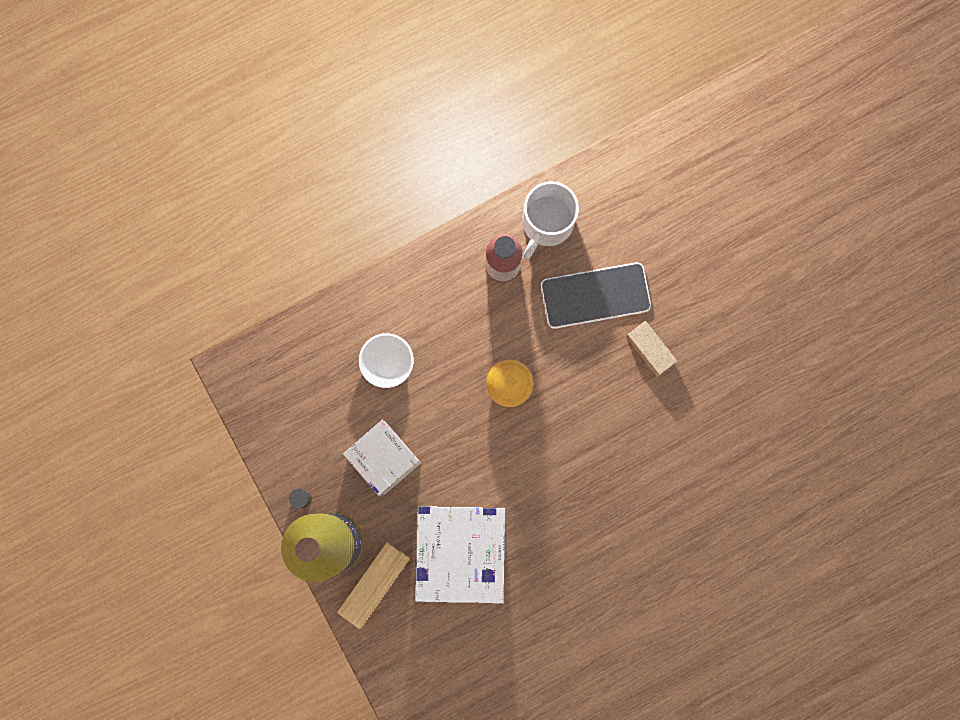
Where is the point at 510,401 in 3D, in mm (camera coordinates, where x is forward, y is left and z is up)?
(1923, -44, -60)

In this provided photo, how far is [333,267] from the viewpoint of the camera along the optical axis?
2608 millimetres

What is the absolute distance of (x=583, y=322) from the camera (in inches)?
78.00

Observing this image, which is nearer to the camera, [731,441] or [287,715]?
[731,441]

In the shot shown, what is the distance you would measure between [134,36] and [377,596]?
1358mm

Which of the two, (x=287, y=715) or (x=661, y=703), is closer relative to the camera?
(x=661, y=703)

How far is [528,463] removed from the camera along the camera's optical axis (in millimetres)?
1965

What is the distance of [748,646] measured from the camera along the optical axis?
193.6 centimetres

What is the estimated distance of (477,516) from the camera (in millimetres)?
1877

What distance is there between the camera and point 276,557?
2544mm

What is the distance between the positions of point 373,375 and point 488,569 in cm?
33.7

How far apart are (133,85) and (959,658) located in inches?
72.89

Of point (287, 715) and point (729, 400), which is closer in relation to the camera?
point (729, 400)

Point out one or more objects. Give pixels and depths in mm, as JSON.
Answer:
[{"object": "mug", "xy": [549, 215], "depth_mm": 2003}, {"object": "cylinder", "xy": [300, 498], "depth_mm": 1913}]

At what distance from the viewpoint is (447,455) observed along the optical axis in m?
1.966

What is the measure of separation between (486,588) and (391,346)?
0.387m

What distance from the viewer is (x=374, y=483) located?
1877 millimetres

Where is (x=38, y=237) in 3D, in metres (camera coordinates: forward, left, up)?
(2.613, 0.872, 0.242)
